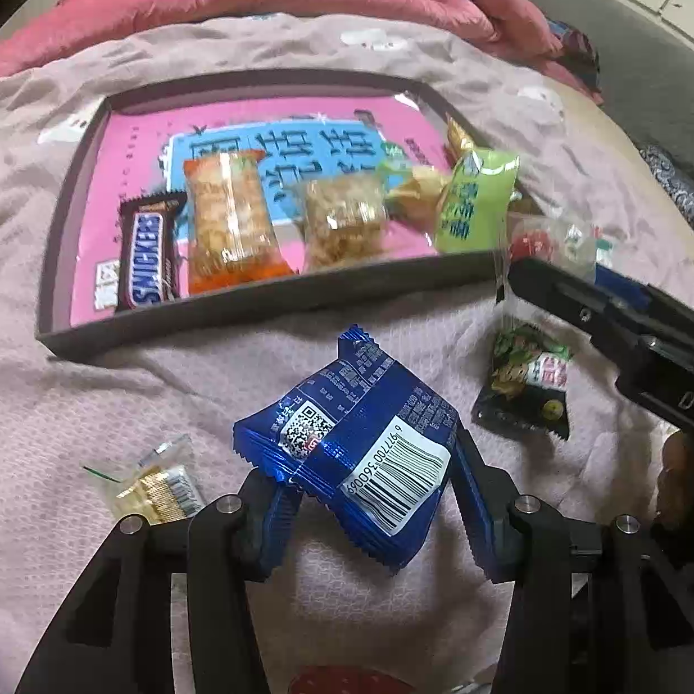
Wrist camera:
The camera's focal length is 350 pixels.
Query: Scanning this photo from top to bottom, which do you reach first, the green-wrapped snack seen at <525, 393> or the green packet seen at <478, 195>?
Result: the green packet
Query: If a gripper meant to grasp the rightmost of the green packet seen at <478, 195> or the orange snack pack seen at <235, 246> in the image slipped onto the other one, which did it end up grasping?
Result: the orange snack pack
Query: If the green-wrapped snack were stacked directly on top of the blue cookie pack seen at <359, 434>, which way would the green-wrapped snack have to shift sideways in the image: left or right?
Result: left
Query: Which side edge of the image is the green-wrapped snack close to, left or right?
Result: right
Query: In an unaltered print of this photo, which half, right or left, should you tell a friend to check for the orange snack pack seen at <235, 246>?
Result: left
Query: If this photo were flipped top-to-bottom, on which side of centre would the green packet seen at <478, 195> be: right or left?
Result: right
